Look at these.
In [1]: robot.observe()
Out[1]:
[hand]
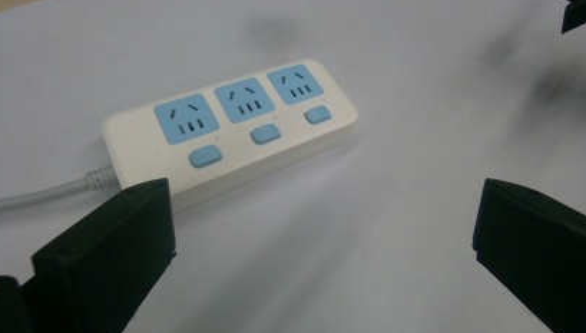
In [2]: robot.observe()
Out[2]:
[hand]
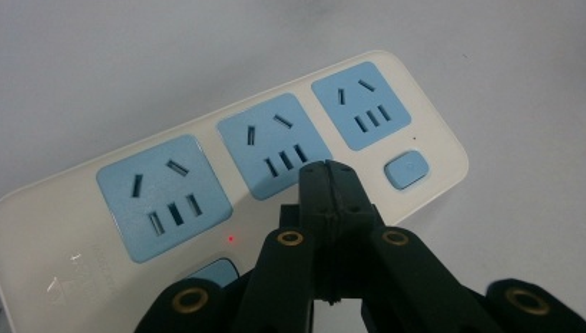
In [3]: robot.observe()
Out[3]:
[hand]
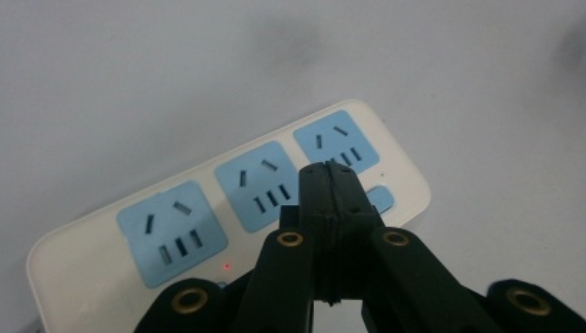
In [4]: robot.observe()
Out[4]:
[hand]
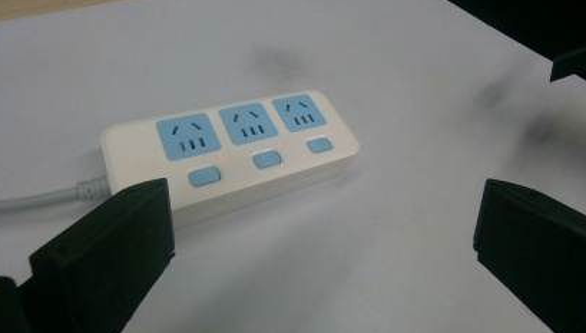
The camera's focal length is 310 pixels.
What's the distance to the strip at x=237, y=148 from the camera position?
0.207m.
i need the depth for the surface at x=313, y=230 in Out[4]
0.220m.
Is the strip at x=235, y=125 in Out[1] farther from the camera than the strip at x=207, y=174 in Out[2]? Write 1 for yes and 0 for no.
1
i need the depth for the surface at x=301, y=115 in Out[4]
0.239m.
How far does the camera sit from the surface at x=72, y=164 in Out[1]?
0.212m.
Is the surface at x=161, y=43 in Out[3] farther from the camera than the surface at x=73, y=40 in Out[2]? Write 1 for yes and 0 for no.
1
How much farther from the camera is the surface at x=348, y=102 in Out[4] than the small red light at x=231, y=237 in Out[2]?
0.206m.
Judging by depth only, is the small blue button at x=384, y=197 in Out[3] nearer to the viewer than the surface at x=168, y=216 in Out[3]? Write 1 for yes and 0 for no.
0
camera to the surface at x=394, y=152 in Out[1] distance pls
0.257m.
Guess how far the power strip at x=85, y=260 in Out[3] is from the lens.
0.116m.
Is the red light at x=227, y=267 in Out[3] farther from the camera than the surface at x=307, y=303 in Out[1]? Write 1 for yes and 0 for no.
0
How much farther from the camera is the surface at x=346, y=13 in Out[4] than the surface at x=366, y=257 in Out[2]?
0.334m.
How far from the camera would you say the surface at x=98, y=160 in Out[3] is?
0.163m.
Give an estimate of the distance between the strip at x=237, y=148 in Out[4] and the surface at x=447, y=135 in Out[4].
0.221m.
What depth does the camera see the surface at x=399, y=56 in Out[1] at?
0.320m.
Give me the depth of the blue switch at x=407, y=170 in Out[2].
0.124m.
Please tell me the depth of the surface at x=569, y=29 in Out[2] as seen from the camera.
0.225m.
